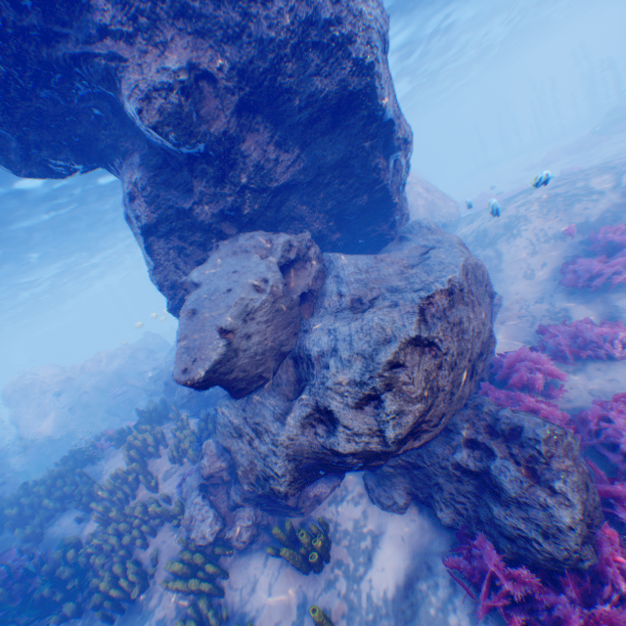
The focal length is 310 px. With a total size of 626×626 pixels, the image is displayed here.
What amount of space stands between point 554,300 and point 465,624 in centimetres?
797

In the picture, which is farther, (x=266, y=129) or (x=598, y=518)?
(x=266, y=129)

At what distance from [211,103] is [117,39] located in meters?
1.48

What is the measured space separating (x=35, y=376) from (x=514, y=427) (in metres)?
28.2

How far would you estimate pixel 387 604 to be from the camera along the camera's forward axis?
4.38m

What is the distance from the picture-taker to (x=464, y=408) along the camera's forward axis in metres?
5.09

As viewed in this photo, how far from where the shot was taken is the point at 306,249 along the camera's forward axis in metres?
6.58

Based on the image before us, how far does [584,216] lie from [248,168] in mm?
10185

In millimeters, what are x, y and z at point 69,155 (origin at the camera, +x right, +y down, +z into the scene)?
(-4584, -2979, 5902)

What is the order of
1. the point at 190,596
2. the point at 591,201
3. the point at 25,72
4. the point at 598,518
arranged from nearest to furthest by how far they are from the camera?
1. the point at 598,518
2. the point at 25,72
3. the point at 190,596
4. the point at 591,201

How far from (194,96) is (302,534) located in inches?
282

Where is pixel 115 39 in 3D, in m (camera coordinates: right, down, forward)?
(-2.92, -4.05, 4.64)

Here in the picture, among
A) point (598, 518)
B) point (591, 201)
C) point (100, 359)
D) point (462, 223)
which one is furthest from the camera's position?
point (100, 359)

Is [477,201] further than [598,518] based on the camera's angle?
Yes

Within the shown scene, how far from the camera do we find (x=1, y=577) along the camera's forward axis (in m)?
6.29

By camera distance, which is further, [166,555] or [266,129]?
[166,555]

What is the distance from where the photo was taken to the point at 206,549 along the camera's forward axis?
5848 millimetres

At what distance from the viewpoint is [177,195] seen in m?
6.09

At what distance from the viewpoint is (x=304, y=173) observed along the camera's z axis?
6637 mm

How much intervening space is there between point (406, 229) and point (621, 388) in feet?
18.3

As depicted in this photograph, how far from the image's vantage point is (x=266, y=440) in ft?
15.3

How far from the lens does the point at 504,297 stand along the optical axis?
988cm

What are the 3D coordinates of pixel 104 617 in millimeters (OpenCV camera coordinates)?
(-3748, 5468, 5617)
